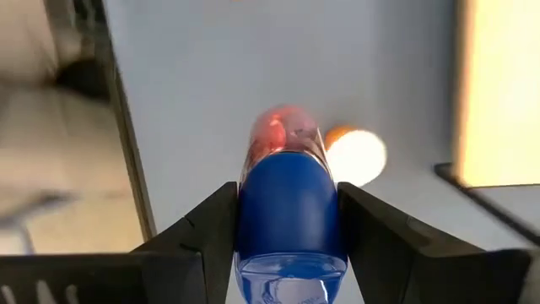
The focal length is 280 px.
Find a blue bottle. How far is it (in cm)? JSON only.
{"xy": [289, 254], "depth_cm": 7.8}
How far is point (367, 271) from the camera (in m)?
0.082
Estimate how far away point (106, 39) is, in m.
0.279
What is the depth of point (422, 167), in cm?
29.4
